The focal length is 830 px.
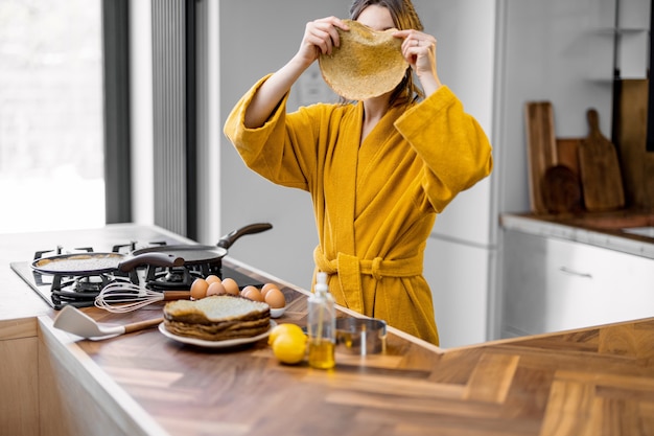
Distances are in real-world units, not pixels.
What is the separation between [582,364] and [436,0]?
2.43m

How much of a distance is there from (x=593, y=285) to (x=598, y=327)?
4.60ft

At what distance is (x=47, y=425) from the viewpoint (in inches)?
73.2

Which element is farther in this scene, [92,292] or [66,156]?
[66,156]

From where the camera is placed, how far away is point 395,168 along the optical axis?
6.67 ft

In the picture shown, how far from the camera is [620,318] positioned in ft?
9.71

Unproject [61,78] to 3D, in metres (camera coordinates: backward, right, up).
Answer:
(-3.60, -1.16, 0.61)

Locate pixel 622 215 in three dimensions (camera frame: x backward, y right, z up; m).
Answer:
(-3.43, 1.22, 0.01)

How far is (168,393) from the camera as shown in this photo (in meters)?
1.31

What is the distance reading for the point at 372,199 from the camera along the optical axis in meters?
2.04

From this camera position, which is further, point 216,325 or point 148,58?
point 148,58

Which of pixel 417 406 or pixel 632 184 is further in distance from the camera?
pixel 632 184

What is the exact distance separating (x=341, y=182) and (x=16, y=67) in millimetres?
2013

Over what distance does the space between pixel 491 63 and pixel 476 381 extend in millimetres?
2191

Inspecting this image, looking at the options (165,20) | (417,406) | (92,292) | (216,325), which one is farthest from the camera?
(165,20)

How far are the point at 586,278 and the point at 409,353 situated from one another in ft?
5.84

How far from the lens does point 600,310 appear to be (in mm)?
3047

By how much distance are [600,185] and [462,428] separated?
2.62 m

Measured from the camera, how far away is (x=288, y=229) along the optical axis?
3.62 m

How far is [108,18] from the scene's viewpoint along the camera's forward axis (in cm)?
364

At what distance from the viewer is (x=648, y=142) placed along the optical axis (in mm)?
3297

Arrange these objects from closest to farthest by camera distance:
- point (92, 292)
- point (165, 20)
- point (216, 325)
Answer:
1. point (216, 325)
2. point (92, 292)
3. point (165, 20)

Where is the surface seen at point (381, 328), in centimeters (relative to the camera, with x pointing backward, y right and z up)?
(-156, 10, -21)
